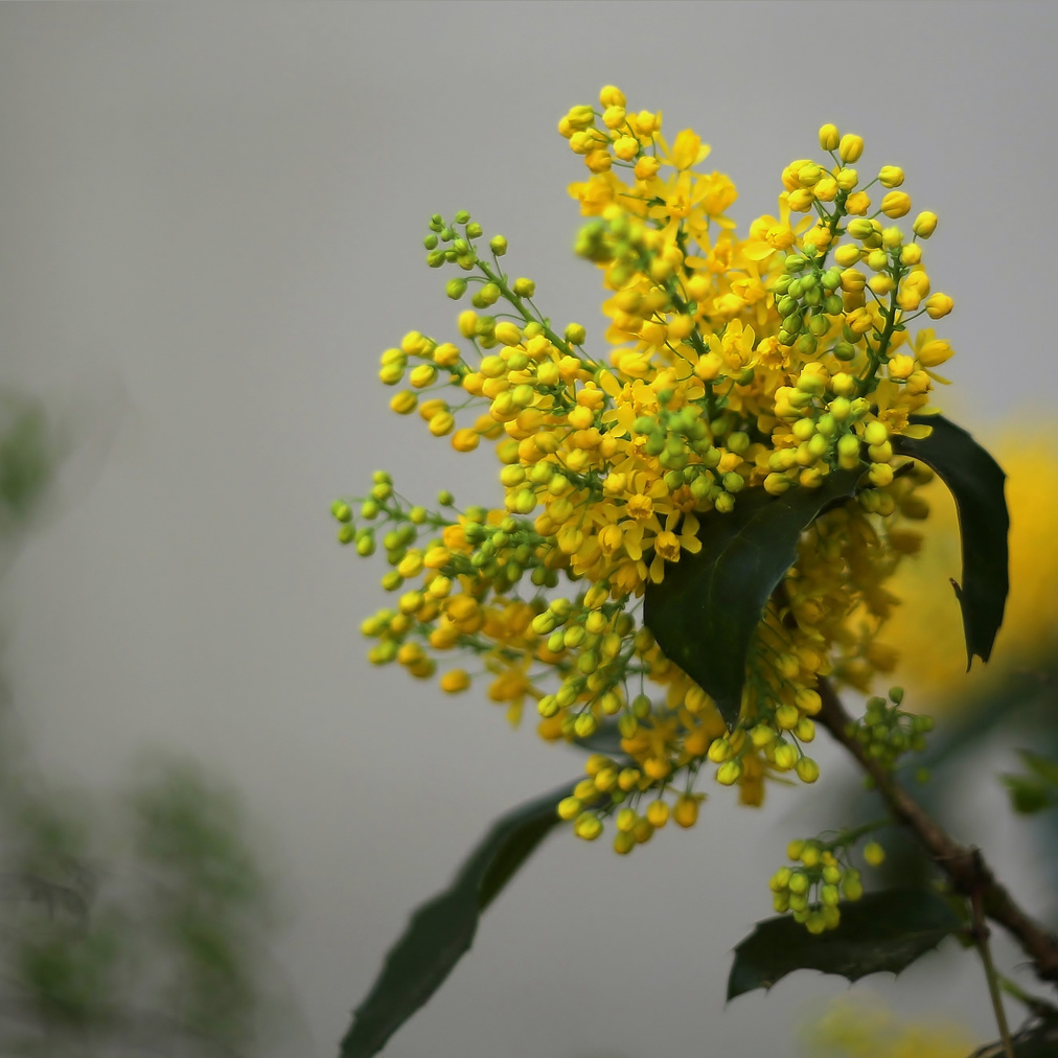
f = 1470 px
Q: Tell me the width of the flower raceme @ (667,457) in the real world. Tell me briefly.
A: Maybe 6.8 cm.
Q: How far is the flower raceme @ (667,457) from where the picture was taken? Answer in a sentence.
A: That's 12.9 cm.
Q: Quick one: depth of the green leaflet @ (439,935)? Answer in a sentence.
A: It's roughly 16.1 cm from the lens.
